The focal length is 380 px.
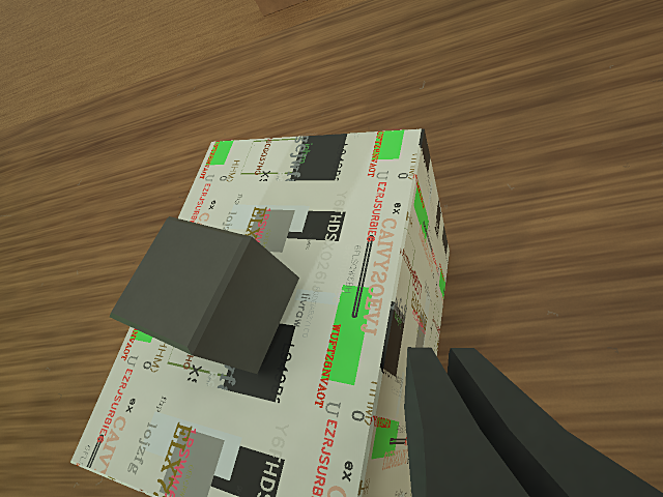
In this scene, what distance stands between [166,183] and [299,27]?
18.7cm

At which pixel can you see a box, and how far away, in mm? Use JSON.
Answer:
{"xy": [322, 341], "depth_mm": 102}

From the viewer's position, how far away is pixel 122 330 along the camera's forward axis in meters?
0.26

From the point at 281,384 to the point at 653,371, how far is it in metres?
0.15

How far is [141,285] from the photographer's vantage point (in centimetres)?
9.4

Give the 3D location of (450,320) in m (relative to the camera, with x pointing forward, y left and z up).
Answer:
(0.185, -0.060, -0.036)

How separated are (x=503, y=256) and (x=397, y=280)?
0.370ft

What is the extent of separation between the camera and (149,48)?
196.6cm

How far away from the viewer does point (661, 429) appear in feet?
0.46

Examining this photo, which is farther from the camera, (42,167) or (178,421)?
(42,167)

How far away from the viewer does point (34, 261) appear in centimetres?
33.1

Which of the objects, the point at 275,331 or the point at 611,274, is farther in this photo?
the point at 611,274

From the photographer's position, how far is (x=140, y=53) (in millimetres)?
1977

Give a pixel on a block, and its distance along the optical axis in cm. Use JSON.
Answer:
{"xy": [208, 294], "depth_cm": 8.5}

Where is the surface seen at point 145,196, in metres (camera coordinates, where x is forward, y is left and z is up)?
(0.317, 0.152, 0.043)

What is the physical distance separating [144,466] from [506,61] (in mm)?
285

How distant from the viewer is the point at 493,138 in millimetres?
222

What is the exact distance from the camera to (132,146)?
1.172 ft

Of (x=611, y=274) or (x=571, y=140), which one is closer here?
(x=611, y=274)
